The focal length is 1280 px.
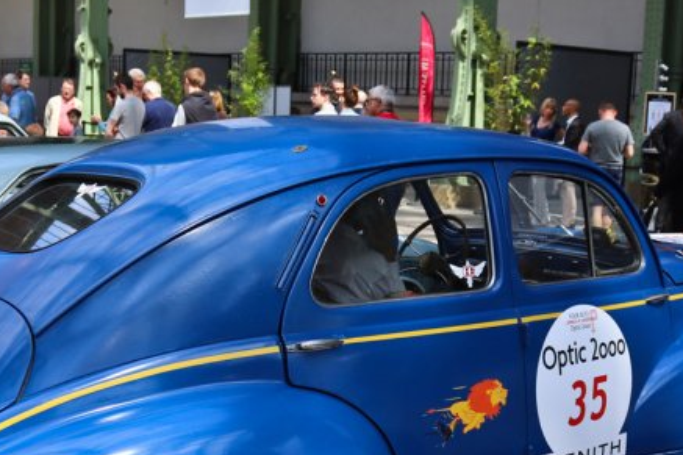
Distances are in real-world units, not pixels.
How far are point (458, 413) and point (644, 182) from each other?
11.4 metres

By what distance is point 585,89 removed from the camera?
59.8ft

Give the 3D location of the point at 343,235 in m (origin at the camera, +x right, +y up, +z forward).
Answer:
(0.00, -0.03, 4.40)

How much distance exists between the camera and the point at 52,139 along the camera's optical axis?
309 inches

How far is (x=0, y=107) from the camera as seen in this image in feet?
60.8

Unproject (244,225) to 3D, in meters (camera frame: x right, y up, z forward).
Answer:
(-0.32, 0.00, 4.21)

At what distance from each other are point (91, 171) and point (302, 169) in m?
0.84

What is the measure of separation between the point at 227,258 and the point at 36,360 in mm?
693

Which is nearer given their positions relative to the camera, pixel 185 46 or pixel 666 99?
pixel 666 99

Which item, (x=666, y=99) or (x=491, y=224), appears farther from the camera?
(x=666, y=99)

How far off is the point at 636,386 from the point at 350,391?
1.46 m

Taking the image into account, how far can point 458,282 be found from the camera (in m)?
4.69

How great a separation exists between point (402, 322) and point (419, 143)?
0.72 m

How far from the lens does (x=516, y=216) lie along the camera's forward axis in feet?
16.1

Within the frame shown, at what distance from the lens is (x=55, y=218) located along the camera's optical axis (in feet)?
14.7

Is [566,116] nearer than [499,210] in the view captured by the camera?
No

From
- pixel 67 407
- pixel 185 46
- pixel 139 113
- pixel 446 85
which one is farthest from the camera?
pixel 185 46

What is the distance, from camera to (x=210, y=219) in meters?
4.18

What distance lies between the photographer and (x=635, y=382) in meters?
5.12

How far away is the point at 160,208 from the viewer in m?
4.24

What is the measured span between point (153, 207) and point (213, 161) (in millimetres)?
317

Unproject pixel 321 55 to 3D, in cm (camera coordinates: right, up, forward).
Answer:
(-40, 330, 2518)

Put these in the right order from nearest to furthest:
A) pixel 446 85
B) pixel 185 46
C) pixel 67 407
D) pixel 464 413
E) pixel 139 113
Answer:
1. pixel 67 407
2. pixel 464 413
3. pixel 139 113
4. pixel 446 85
5. pixel 185 46
